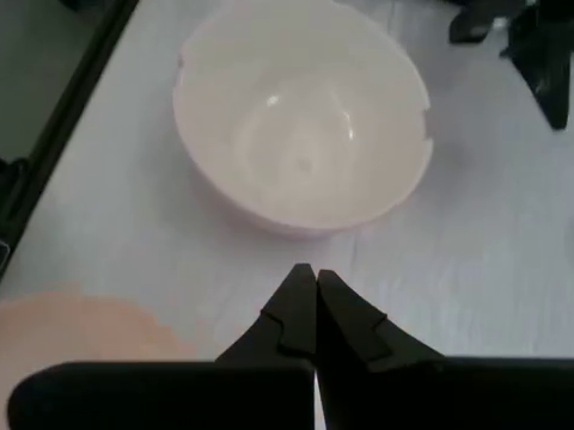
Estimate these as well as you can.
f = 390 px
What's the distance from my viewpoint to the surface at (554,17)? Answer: 0.305 m
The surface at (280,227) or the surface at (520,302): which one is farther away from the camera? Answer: the surface at (520,302)
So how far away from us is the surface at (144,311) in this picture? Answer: 0.275 m
